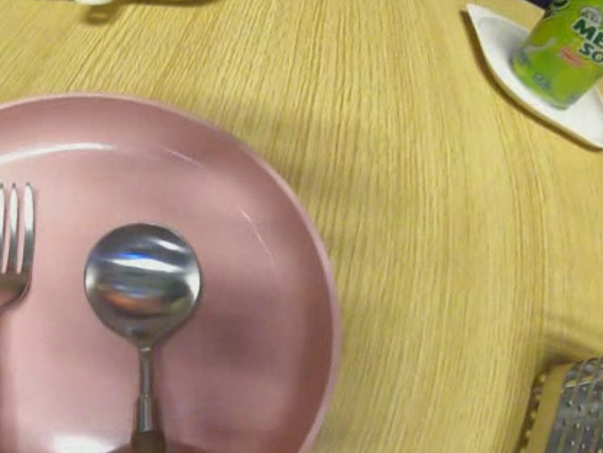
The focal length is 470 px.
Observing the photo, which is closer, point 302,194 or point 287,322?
point 287,322

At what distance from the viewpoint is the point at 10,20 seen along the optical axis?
0.24m

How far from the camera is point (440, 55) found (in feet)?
1.06

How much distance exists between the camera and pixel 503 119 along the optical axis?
0.30 metres

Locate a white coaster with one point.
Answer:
(583, 122)

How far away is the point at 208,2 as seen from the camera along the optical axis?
29.2 cm

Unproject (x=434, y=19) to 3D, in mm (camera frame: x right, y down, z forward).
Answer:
(125, -196, 354)

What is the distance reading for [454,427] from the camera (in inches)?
7.46

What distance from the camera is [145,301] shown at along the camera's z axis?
16.2 cm

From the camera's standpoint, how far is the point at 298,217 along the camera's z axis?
0.600 ft

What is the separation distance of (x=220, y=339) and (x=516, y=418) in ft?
0.51

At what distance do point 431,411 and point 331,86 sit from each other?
204 millimetres

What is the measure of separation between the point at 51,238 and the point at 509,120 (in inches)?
11.76

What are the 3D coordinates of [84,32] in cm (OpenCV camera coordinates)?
(-12.3, -14.3, 25.0)

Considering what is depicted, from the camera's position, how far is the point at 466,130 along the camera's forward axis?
284 mm

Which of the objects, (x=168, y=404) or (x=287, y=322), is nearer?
(x=168, y=404)

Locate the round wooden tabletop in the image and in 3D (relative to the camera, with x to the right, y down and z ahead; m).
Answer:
(398, 212), at (0.049, -0.009, 0.236)

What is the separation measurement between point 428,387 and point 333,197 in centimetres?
10.9

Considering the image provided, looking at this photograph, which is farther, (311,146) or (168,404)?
(311,146)
